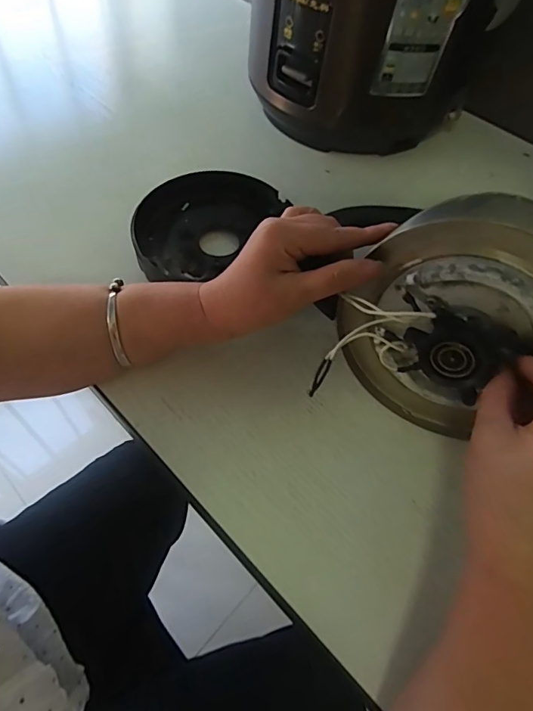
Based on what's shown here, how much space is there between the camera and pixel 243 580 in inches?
35.07

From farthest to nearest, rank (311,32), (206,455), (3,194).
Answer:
1. (3,194)
2. (311,32)
3. (206,455)

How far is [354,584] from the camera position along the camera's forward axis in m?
0.284

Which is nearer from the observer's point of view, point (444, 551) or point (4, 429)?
point (444, 551)

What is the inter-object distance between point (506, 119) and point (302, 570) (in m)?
0.599

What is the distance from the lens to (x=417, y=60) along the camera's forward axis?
399mm

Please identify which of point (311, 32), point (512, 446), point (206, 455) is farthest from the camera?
point (311, 32)

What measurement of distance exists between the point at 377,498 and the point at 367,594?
5.8cm

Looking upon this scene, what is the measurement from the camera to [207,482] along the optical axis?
30.6 centimetres

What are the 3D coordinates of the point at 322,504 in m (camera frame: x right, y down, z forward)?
(0.036, 0.098, 0.307)

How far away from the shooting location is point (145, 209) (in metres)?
0.403

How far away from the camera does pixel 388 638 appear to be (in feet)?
0.886

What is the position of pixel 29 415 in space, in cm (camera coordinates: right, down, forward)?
(-69.9, 16.8, 129.1)

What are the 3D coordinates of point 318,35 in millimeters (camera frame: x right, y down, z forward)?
(48, -304, 396)

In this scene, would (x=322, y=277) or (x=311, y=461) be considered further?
(x=311, y=461)

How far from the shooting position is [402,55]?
394 mm

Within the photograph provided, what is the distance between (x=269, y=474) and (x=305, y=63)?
40.1 cm

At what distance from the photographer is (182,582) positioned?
2.909 feet

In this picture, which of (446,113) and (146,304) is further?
(446,113)

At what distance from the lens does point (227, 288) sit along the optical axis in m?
0.285

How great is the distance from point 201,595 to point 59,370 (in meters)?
0.735

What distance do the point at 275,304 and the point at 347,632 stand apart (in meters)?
0.197

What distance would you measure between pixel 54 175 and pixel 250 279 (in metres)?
0.581
